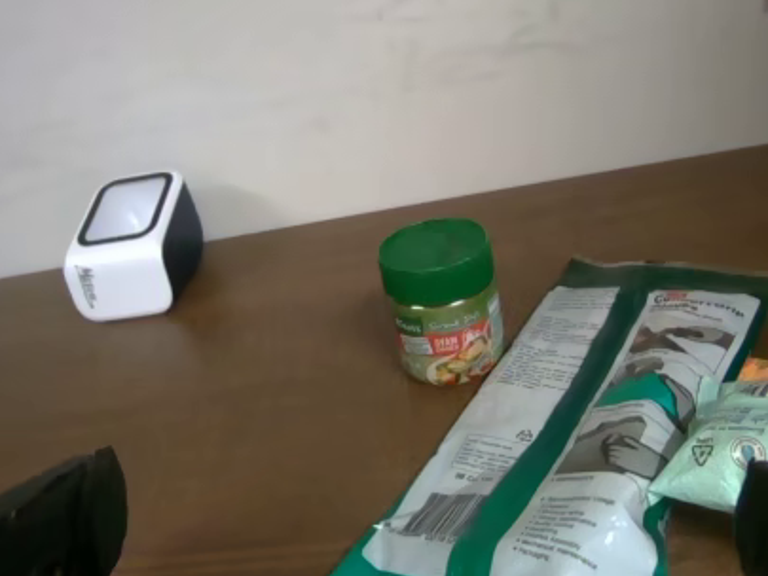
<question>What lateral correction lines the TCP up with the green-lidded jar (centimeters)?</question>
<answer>0.9 centimeters right</answer>
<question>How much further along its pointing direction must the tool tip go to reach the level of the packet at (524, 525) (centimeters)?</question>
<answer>Approx. 10.8 centimeters</answer>
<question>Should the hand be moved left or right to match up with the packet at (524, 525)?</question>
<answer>Right</answer>
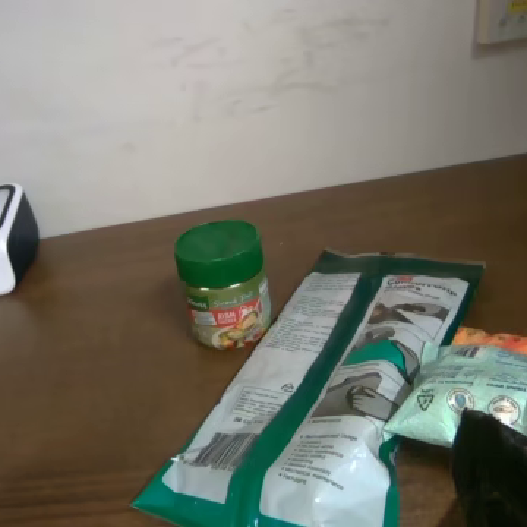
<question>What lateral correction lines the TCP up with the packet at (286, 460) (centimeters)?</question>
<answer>4.1 centimeters right</answer>
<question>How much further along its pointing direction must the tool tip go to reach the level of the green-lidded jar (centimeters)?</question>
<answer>Approx. 24.6 centimeters</answer>
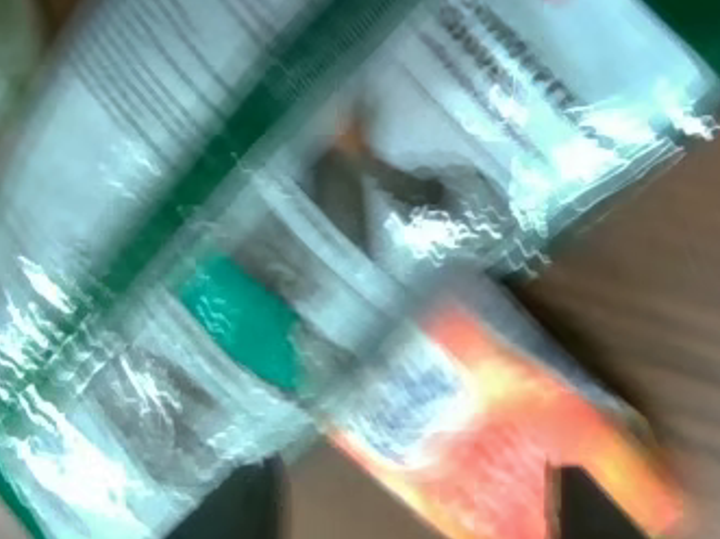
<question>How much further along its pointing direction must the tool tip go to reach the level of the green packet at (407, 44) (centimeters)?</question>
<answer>Approx. 10.2 centimeters</answer>
